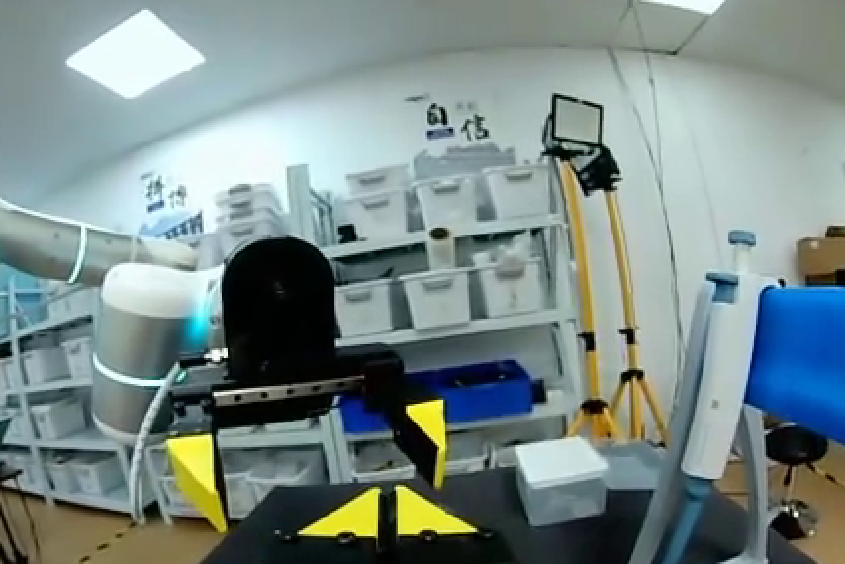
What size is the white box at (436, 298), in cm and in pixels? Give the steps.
Physical span ≈ 24.7 cm
Endpoints: (408, 301), (467, 296)
Span in the image = √((467 − 408)² + (301 − 296)²) = 59 px
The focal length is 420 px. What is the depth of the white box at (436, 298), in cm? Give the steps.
Distance = focal length × physical span ÷ span in the image = 420 × 24.7 ÷ 59 = 175.8 cm
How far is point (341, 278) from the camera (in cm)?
228.0
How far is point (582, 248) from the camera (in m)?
1.569
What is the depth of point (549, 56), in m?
2.071
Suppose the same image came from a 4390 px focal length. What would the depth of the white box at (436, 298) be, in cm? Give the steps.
Distance = focal length × physical span ÷ span in the image = 4390 × 24.7 ÷ 59 = 1837.8 cm
